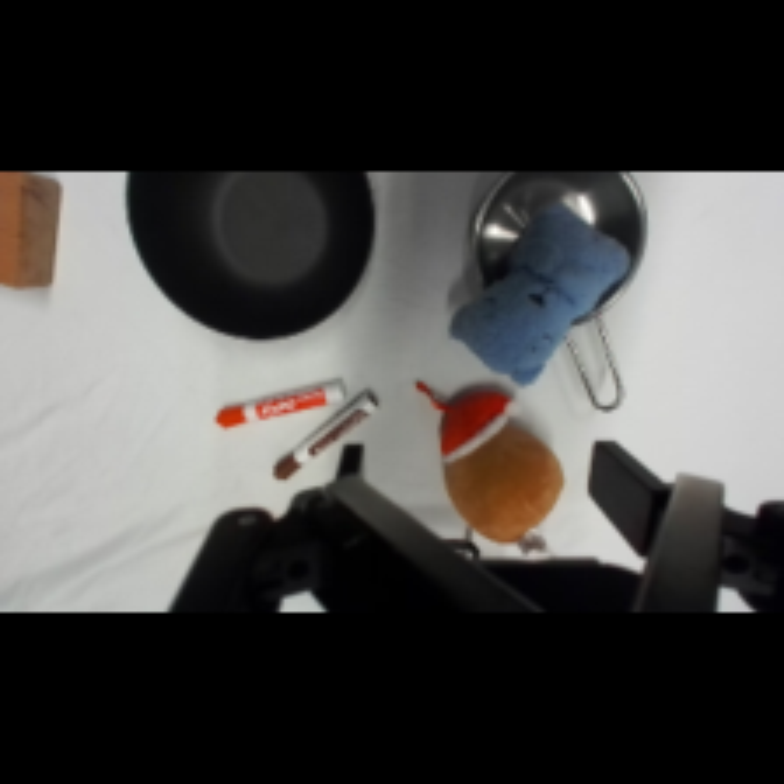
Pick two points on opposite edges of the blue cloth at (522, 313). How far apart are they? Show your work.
True span ≈ 12.8 cm
Endpoints: (481, 360), (595, 231)
Apparent span = sqrt((595 - 481)^2 + (360 - 231)^2) = 172 px
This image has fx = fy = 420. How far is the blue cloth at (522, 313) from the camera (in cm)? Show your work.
Distance = focal length * true span / apparent span = 420 * 12.8 / 172 = 31.3 cm
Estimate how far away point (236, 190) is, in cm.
35.0
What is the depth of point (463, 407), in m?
0.38
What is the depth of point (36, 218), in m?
0.34
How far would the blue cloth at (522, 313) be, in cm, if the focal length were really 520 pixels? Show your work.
Distance = focal length * true span / apparent span = 520 * 12.8 / 172 = 38.7 cm
